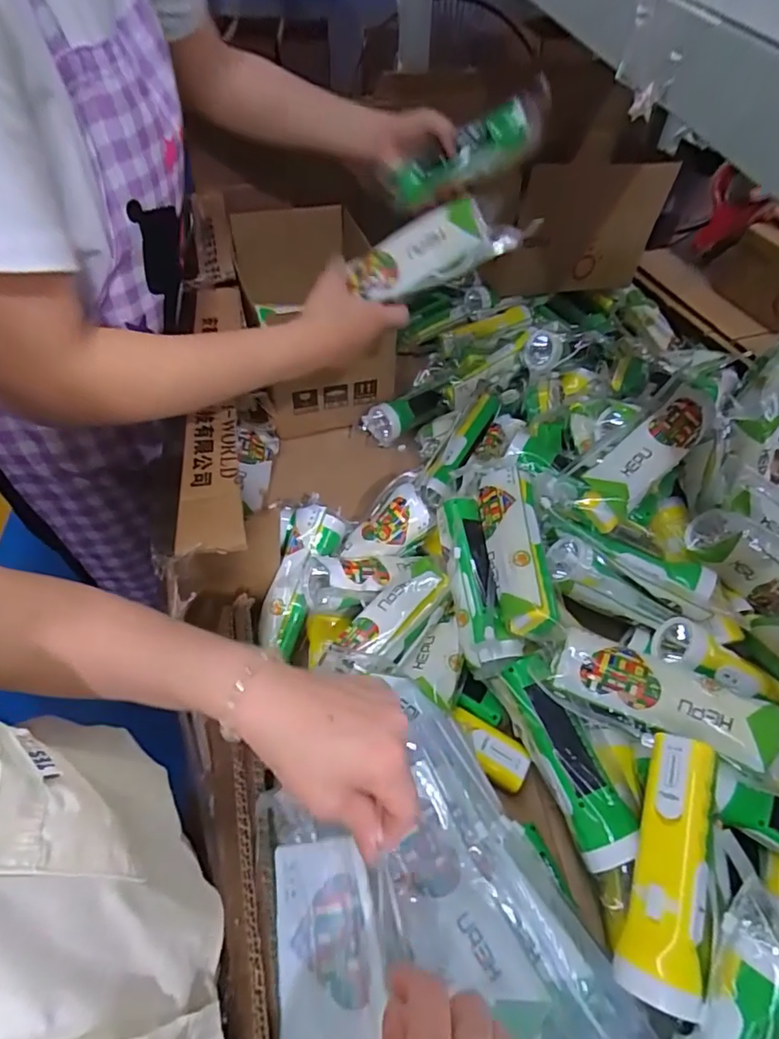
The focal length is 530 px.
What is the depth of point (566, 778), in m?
0.438
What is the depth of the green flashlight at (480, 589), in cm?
52.2
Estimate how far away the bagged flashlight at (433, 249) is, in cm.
52.1
